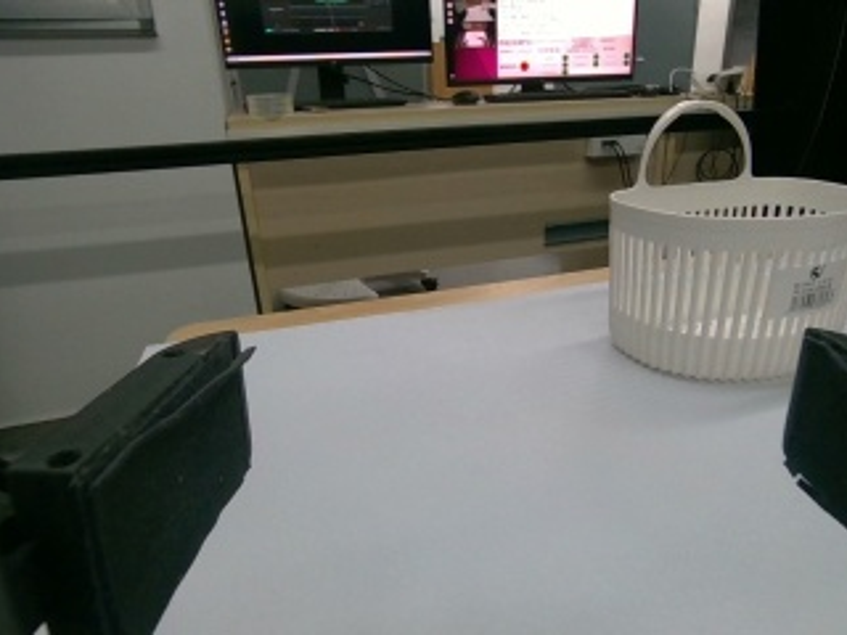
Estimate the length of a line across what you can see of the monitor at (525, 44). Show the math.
Physical size ≈ 59.2 cm
Edges: (445, 44), (633, 44)
Size in the image = 633 - 445 = 188 px
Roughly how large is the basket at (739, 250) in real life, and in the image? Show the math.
Physical size ≈ 15.6 cm
Edges: (614, 194), (840, 327)
Size in the image = √((840 - 614)² + (327 - 194)²) = 262 px
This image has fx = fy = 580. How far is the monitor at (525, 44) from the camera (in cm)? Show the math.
Distance = focal length × physical size / size in the image = 580 × 59.2 / 188 = 182.6 cm
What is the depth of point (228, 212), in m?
1.344
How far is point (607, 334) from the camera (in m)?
0.416
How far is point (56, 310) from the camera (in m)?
1.293
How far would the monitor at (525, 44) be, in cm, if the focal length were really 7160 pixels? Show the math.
Distance = focal length × physical size / size in the image = 7160 × 59.2 / 188 = 2254.6 cm
